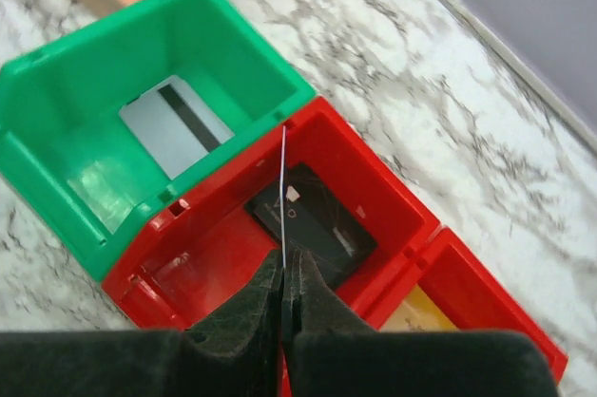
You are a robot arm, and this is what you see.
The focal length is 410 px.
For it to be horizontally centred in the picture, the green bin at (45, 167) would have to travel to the right.
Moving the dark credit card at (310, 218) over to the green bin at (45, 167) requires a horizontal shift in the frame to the left.
